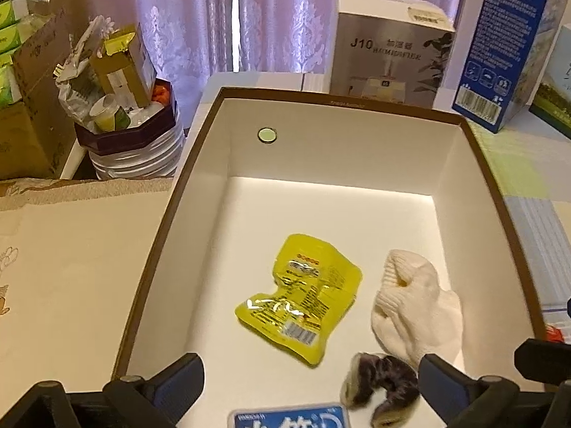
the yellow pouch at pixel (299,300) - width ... 70 millimeters
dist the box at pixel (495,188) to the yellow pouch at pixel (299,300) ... 189 millimeters
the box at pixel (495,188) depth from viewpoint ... 282 millimeters
